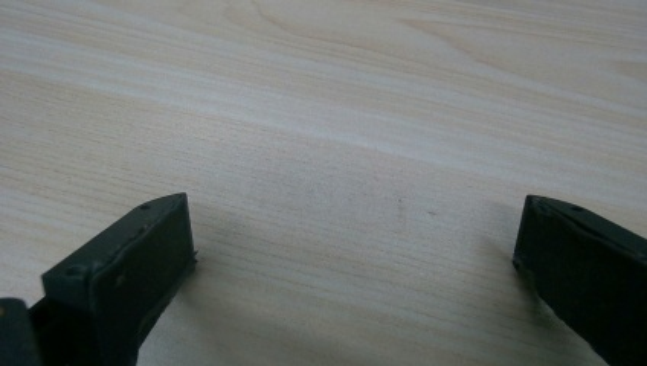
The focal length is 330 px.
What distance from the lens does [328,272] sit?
0.317ft

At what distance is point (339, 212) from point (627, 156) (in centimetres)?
10.2

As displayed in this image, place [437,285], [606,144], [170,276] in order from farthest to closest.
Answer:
[606,144] > [437,285] > [170,276]

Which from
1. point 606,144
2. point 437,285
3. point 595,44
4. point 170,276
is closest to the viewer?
point 170,276

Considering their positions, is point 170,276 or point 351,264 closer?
point 170,276

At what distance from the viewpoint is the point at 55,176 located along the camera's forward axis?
11.1 centimetres

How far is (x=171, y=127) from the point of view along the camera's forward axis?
11.9cm

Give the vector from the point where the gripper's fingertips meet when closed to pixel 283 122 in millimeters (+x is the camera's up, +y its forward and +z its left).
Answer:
(28, 8, 23)

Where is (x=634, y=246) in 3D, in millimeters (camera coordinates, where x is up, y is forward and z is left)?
(-12, 60, -57)

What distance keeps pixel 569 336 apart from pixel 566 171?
5.3 cm

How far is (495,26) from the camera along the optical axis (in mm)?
143

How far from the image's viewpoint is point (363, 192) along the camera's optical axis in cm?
10.8

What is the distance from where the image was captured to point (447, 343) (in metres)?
0.088

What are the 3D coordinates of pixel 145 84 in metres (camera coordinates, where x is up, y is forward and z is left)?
(0.038, 0.128, 0.069)

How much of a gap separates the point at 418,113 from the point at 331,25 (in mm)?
57

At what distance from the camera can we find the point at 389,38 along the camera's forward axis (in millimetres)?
139

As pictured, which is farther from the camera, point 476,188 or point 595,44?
point 595,44

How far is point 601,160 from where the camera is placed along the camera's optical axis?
11.3 cm

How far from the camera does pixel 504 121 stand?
120 mm

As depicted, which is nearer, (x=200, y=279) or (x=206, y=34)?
(x=200, y=279)

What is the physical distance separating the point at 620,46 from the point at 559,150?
2.55 inches

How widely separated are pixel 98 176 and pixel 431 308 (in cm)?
11.3

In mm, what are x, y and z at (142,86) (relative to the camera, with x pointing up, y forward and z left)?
(37, 128, 70)

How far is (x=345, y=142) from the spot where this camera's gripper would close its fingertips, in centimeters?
2.1

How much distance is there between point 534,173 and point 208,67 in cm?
12.6

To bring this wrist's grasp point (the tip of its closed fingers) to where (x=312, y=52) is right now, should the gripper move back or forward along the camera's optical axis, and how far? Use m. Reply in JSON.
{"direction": "forward", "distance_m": 0.023}

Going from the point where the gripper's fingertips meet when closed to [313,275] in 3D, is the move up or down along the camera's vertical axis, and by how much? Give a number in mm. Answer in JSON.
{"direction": "down", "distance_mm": 20}
